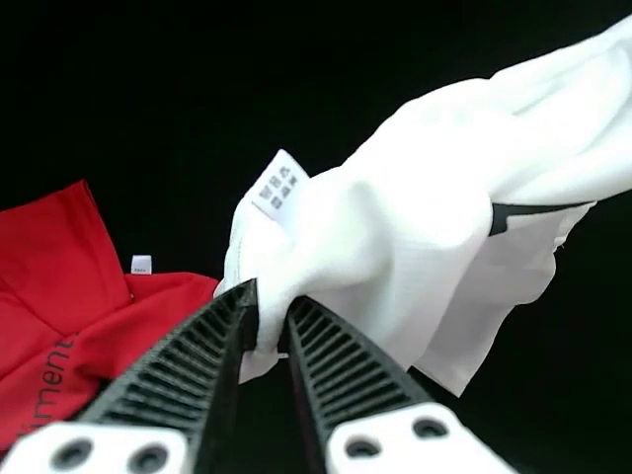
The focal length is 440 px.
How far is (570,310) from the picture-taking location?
32.5 cm

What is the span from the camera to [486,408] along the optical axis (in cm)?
31.6

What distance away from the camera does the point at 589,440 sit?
0.295m

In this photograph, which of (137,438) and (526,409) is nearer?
(137,438)

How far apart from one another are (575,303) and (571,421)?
8.1cm

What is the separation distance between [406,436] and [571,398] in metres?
0.292

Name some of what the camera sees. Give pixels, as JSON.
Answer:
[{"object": "red shirt", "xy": [69, 297]}, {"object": "white shirt", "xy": [435, 227]}]

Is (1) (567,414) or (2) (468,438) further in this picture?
(1) (567,414)

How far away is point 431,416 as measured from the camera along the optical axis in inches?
3.13

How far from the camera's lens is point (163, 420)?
0.081 meters

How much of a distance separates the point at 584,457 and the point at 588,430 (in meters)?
0.018

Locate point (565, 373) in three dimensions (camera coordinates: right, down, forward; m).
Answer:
(0.174, 0.098, 0.312)

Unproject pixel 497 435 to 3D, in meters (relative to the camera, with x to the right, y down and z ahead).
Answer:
(0.126, 0.140, 0.309)

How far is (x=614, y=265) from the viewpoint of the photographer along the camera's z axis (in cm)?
32.9

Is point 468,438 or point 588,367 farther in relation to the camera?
point 588,367

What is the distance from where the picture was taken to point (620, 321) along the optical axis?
31.4 centimetres

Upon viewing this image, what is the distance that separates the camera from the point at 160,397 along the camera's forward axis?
3.43 inches

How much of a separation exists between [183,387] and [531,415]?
0.971 ft
